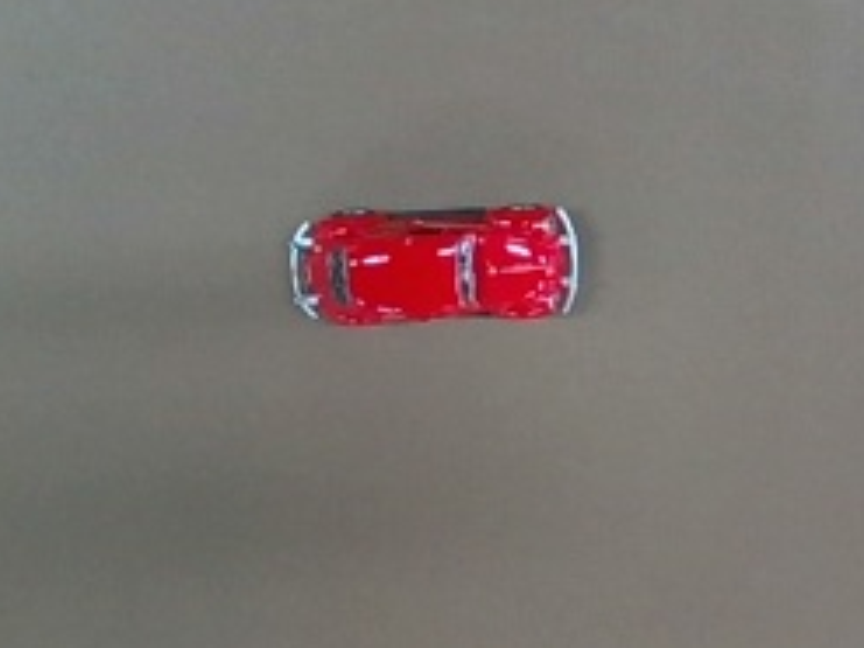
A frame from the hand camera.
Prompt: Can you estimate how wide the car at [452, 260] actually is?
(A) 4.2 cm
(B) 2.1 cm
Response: A

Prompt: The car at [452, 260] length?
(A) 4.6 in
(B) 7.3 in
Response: A

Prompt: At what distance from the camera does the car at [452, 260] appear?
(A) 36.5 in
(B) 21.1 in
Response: B

